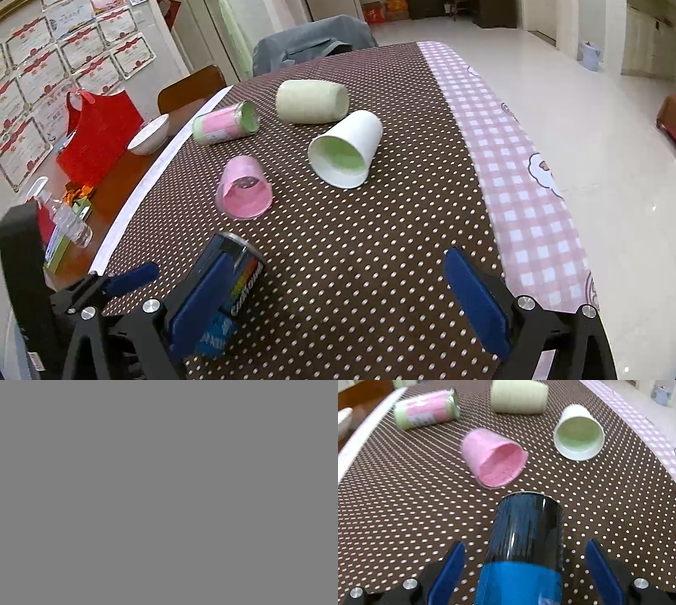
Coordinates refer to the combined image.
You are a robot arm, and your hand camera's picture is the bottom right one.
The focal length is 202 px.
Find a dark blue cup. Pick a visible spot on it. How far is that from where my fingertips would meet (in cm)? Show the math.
Where the fingertips would meet: pixel (523, 544), depth ≈ 13.1 cm
Dark blue cup: pixel (522, 563), depth ≈ 12.1 cm
Forward = object depth − fingertip depth = 12.1 − 13.1 = -1.0 cm
Right of the fingertips ≈ -0.1 cm
Down from the fingertips ≈ 1.0 cm
Distance = √(forward² + right² + down²) = √((-1.0)² + (-0.1)² + 1.0²) = 1.4 cm
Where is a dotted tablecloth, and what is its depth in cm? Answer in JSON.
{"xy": [391, 508], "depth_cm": 23.5}
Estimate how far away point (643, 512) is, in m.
0.231
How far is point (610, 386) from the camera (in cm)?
257.9
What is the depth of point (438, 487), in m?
0.260
